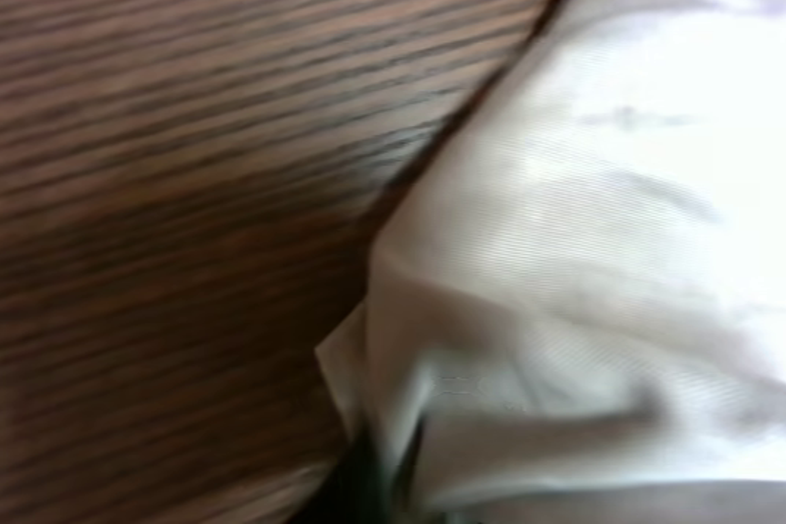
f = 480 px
(1) From fingertips to the beige cloth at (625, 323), what's the distance? Use metres. Answer in a sentence.
Solution: The straight-line distance between the gripper tips and the beige cloth is 0.049m.
